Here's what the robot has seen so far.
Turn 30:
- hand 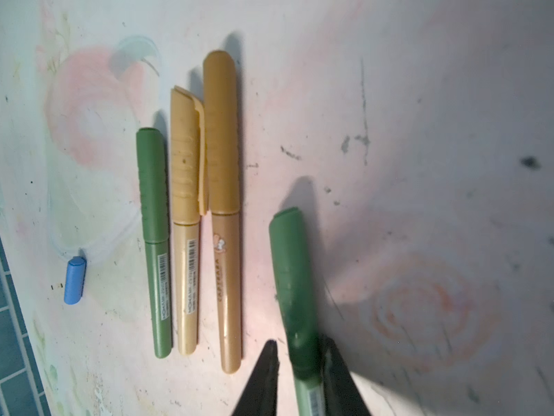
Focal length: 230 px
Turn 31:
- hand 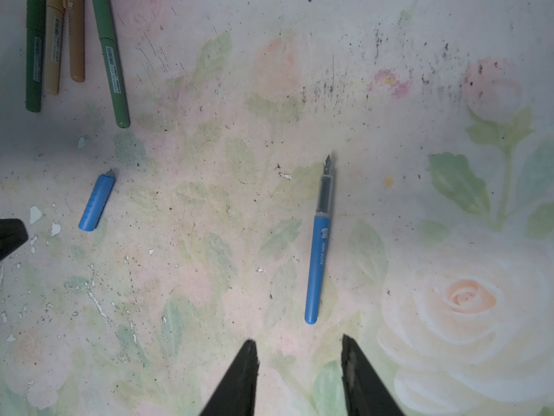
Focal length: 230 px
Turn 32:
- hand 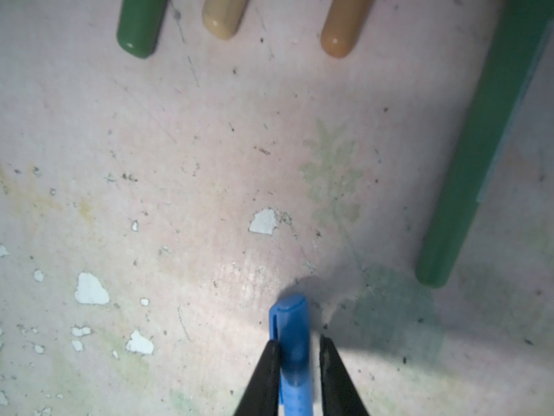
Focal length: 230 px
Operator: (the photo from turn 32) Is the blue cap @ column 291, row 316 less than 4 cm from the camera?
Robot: no
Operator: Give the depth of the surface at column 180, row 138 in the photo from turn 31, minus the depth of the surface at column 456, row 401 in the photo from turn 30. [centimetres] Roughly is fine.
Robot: 16
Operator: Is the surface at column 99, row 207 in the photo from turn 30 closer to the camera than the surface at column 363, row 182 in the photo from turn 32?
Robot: no
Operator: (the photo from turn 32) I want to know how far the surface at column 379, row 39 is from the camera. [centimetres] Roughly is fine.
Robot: 7
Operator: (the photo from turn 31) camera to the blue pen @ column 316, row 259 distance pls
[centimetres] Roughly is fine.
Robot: 18
